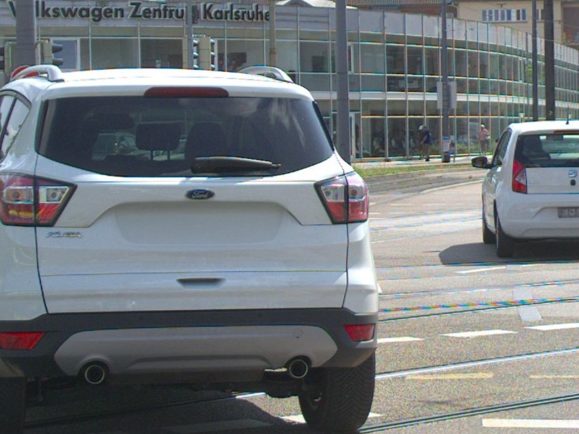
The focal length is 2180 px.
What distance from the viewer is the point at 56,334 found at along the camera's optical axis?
8.76 metres

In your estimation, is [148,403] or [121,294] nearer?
[121,294]

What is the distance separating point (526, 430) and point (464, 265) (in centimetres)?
1225

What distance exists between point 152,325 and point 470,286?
1092 cm

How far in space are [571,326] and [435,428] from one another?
502cm

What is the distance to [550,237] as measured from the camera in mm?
22707

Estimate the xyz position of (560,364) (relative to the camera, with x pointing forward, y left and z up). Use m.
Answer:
(12.96, -1.61, -0.87)

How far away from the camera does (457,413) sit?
35.5 ft

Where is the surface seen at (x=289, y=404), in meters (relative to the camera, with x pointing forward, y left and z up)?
(9.45, 0.00, -0.80)

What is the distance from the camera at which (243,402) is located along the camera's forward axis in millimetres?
9453

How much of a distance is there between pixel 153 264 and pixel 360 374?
3.24 feet

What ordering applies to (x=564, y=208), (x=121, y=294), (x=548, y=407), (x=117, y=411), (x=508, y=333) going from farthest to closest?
(x=564, y=208) → (x=508, y=333) → (x=548, y=407) → (x=117, y=411) → (x=121, y=294)

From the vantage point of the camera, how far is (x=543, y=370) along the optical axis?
12653 mm

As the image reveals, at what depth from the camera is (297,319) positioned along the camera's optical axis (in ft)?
28.9

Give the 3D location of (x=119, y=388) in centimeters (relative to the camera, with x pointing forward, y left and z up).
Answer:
(873, 68, -68)

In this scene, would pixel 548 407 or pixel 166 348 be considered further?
pixel 548 407

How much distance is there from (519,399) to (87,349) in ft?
10.9

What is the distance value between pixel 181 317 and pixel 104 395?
3.19 feet

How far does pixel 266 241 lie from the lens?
29.3ft

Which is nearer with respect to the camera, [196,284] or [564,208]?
[196,284]

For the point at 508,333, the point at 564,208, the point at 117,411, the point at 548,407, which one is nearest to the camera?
the point at 117,411

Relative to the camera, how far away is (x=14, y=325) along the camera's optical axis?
884 centimetres

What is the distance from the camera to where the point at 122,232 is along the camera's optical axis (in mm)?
8743
